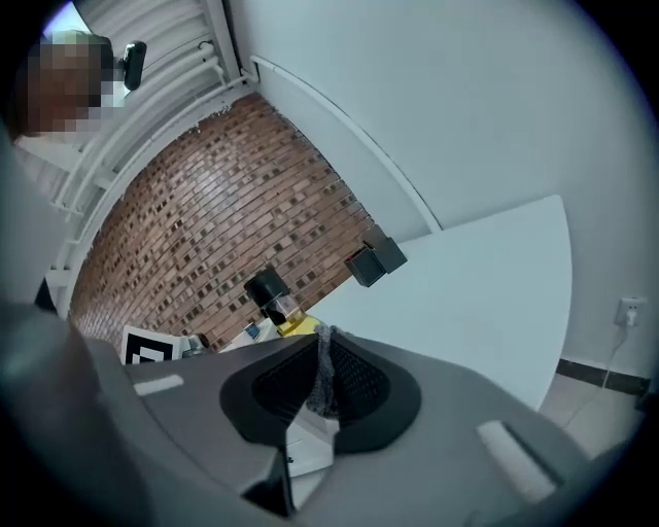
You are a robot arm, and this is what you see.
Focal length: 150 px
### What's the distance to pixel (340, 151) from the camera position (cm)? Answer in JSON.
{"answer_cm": 72.0}

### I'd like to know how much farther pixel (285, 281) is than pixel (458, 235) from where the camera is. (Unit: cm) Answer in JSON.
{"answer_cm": 46.5}

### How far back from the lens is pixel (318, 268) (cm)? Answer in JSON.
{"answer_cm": 85.8}

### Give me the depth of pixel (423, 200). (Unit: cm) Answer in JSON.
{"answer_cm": 50.6}

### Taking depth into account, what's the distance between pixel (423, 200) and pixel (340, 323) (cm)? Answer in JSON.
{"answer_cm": 52.4}

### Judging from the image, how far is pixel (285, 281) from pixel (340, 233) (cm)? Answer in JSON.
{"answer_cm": 41.1}

